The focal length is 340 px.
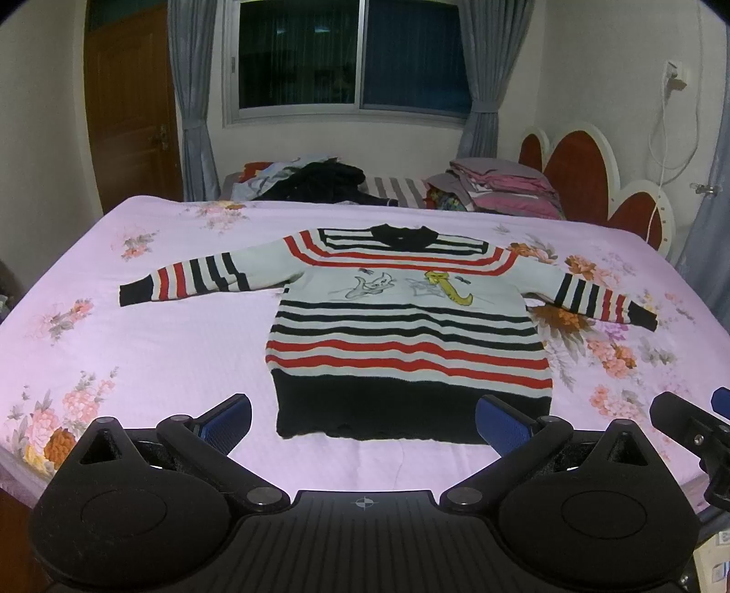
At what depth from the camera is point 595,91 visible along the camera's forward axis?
3.913 feet

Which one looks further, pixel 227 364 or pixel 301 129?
pixel 301 129

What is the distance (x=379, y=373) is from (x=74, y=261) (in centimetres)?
80.2

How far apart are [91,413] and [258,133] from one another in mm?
2071

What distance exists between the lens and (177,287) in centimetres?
57.4

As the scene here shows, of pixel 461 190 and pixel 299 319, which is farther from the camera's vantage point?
pixel 461 190

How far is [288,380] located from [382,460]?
0.532ft

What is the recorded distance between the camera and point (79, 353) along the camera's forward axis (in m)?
0.428

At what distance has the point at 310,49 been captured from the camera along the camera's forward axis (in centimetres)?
165.0

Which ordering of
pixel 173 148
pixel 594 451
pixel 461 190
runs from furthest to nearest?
pixel 173 148
pixel 461 190
pixel 594 451

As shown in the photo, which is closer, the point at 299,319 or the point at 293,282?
the point at 299,319

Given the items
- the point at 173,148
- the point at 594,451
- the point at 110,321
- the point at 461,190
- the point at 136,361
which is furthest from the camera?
the point at 173,148

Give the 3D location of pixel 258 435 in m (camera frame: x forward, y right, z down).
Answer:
(0.364, -0.124, 0.136)

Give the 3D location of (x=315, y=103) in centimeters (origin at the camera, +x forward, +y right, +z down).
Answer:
(187.9, -32.3, -137.7)

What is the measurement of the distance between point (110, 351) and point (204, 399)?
22.0cm

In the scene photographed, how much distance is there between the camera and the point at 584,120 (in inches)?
53.19

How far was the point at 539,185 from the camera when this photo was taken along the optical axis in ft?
4.387

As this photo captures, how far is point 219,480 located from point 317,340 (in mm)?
430

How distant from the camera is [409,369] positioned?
0.456 meters

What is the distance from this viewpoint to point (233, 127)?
1.859 m

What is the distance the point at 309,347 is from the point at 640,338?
617mm

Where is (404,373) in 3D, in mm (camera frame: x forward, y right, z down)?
(450, 52, 74)

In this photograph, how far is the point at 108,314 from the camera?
508 millimetres
